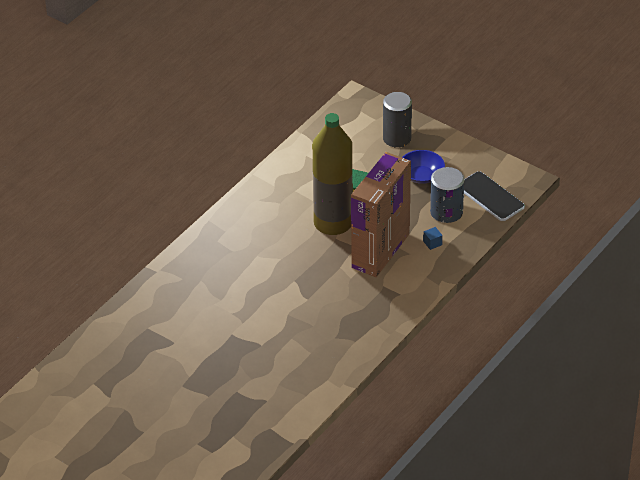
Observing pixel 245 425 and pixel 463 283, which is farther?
pixel 463 283

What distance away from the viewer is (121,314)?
4.885 meters

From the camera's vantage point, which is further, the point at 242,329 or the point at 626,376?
the point at 626,376

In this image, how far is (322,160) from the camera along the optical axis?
192.92 inches

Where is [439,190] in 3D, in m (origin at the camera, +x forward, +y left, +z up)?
(5.006, -0.265, 0.110)

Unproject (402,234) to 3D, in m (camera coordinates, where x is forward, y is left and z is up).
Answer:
(5.008, -0.183, 0.012)

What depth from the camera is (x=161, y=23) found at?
7.026m

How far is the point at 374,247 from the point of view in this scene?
4.892m

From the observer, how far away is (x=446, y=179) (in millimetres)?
5015

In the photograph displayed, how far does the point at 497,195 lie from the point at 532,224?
1.261 m

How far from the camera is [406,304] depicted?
4.896 metres

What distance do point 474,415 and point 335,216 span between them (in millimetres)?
642

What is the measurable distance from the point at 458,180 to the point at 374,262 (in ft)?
0.904

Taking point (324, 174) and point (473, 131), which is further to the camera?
point (473, 131)

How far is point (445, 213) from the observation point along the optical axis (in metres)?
5.048

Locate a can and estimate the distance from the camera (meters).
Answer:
(397, 119), 5.187 meters

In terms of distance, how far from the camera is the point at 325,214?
501.1 cm

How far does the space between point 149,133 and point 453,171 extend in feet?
5.974
